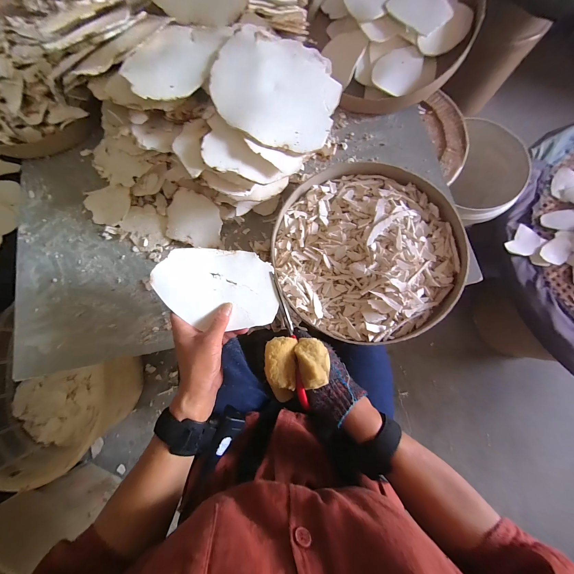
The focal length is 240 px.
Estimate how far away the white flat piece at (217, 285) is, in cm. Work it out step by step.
Endpoints: (151, 287), (274, 287)
Physical size ≈ 17.2 cm
Size in the image = 274 - 151 = 123 px
Depth = focal length * physical size / size in the image = 240 * 17.2 / 123 = 33.6 cm
